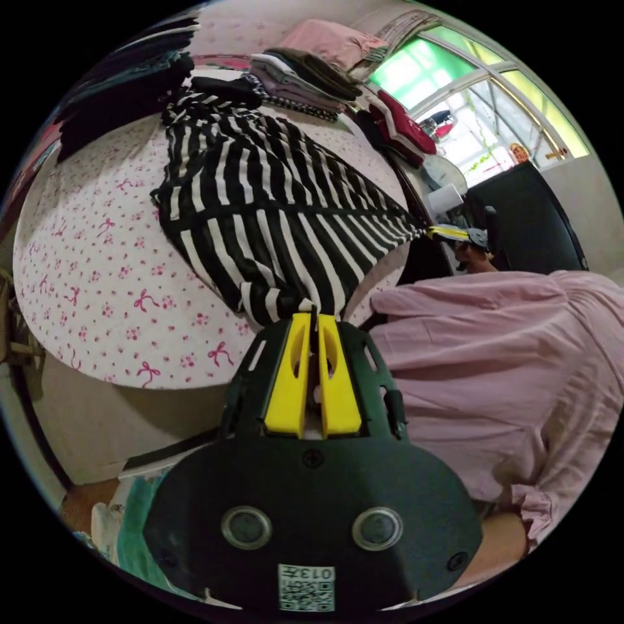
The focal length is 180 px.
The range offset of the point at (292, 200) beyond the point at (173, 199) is 4 inches.
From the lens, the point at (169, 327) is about 7 inches away.
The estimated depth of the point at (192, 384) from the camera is 7 inches.
